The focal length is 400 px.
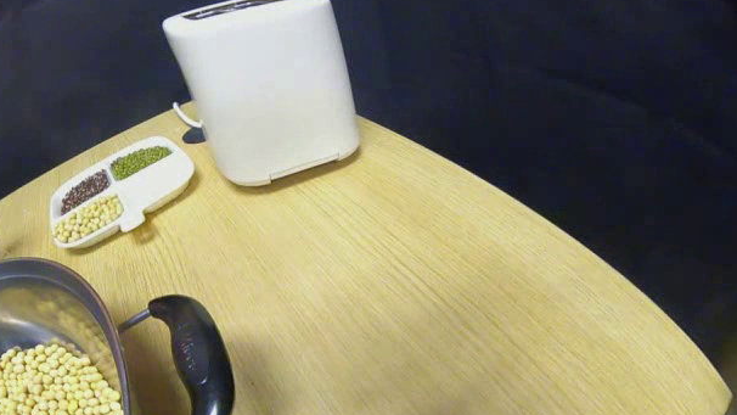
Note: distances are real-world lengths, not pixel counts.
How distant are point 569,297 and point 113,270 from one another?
0.319 meters

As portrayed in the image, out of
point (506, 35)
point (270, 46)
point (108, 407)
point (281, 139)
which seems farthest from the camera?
point (506, 35)

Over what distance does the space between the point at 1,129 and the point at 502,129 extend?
0.825 meters

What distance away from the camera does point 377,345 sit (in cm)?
19.2

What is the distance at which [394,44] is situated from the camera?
67.2 cm

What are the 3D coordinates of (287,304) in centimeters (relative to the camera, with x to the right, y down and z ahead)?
(-4.5, 6.3, 21.3)

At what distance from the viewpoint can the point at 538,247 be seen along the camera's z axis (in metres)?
0.248

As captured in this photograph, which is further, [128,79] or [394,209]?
[128,79]

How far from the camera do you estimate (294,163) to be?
0.293m

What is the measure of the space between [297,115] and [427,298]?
0.545 ft

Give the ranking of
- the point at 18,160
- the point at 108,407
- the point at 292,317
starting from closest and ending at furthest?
the point at 108,407 → the point at 292,317 → the point at 18,160

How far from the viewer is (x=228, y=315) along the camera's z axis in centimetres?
20.7

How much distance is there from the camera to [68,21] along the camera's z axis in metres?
0.374

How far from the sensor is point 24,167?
417mm

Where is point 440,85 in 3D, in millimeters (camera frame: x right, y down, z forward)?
(147, -252, 686)

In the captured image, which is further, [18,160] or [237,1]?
[18,160]

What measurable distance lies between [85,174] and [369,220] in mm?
314

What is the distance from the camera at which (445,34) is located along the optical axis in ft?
2.024

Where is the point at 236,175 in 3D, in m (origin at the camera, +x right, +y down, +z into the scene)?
(-0.099, -0.029, 0.285)

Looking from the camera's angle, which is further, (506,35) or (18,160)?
(506,35)

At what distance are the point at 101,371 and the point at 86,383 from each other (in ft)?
0.041

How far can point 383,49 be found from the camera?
68.7cm

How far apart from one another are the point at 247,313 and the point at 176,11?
0.536 metres
